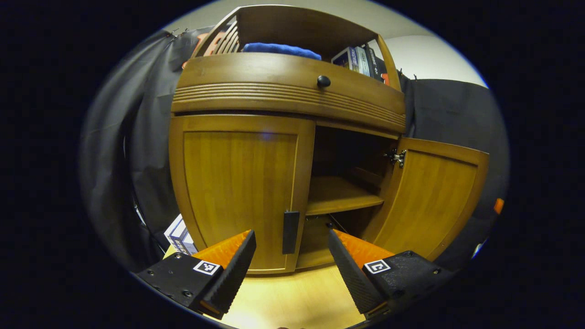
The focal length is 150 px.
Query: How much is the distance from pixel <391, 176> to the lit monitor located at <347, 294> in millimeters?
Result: I can't tell, because I don't see any lit monitor.
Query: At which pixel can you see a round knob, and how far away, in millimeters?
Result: <324, 81>, 208 mm
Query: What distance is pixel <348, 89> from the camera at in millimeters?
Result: About 230 mm
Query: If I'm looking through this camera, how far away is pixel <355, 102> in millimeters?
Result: About 241 mm
